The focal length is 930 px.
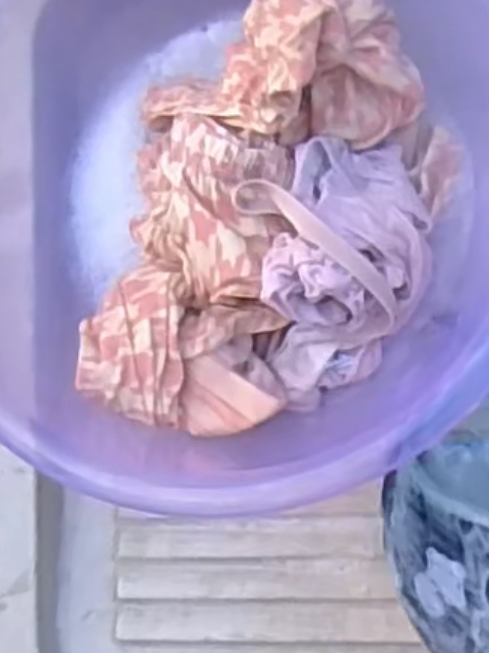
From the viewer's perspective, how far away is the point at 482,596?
43.5 cm

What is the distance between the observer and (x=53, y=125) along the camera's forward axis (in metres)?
0.557

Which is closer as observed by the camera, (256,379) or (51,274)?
(256,379)

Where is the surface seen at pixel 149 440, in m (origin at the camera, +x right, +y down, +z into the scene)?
(-0.049, 0.059, 0.495)

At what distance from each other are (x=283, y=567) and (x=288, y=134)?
0.232 metres

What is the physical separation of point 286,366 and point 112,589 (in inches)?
6.25

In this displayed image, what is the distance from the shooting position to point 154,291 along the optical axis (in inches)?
19.25

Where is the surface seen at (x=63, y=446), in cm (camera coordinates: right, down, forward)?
(-8.8, 5.9, 46.9)

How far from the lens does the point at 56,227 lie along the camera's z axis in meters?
0.556

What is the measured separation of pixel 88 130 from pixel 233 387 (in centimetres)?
18.9

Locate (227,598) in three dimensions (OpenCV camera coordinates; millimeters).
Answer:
(-9, 149, 513)

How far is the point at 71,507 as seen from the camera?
0.540m

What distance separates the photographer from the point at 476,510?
463mm

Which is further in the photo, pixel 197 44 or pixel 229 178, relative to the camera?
pixel 197 44

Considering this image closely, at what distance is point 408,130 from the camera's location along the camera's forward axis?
0.498 m

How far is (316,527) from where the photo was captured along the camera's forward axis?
504mm

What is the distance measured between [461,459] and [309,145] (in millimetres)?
181

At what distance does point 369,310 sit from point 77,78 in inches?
9.00

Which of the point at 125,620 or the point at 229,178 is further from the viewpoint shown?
the point at 125,620

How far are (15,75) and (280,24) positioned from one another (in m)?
0.184

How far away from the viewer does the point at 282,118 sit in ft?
1.521
